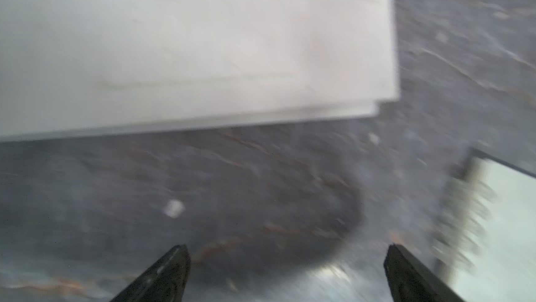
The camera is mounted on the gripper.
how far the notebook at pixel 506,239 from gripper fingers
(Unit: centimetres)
About 13.7 centimetres straight-line.

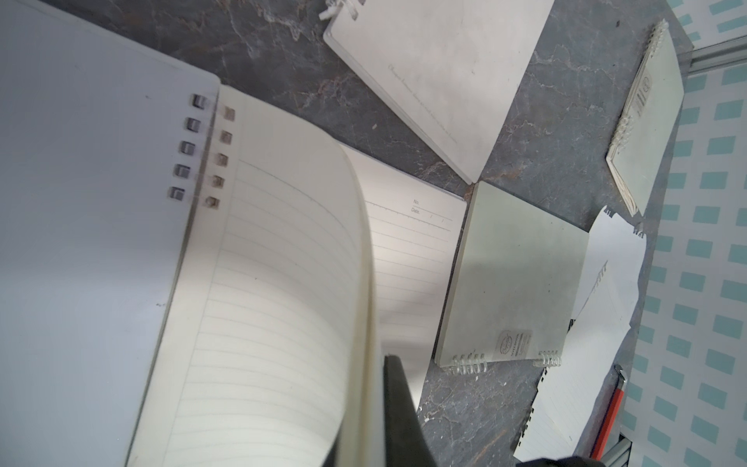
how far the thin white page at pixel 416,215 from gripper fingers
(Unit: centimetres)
About 12.0 centimetres straight-line.

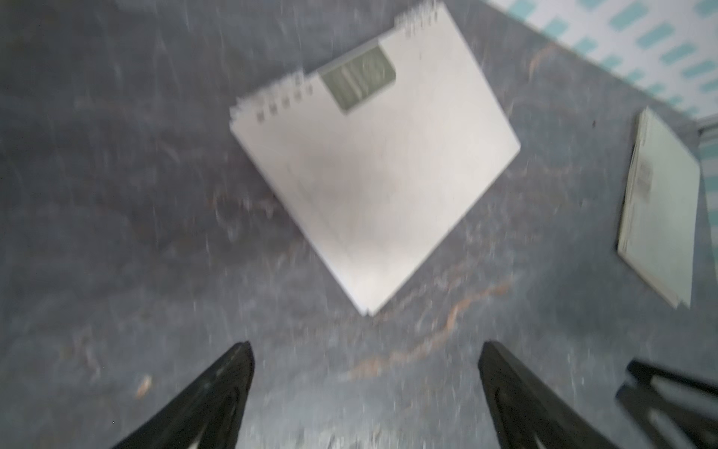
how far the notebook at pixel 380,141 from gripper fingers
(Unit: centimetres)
About 14.7 centimetres straight-line.

